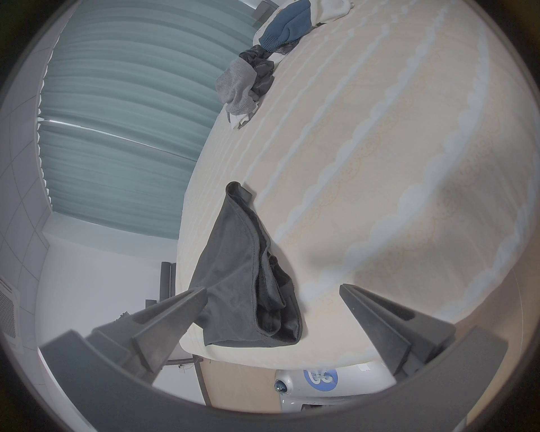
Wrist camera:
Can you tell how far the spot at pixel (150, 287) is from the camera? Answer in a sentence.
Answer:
The spot at pixel (150, 287) sits about 1843 mm away.
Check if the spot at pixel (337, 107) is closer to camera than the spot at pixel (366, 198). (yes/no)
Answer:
no
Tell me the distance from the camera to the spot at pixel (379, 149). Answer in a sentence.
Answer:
The depth is 98 mm.
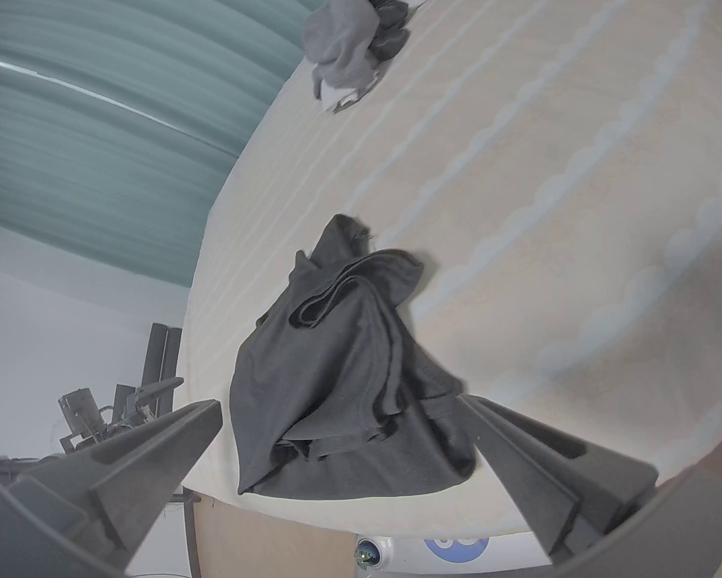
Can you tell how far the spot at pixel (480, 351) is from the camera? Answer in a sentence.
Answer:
The spot at pixel (480, 351) sits about 145 mm away.
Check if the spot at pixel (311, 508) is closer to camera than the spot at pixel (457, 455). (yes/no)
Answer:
no
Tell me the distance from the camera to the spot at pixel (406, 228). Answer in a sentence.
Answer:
The depth is 213 mm.
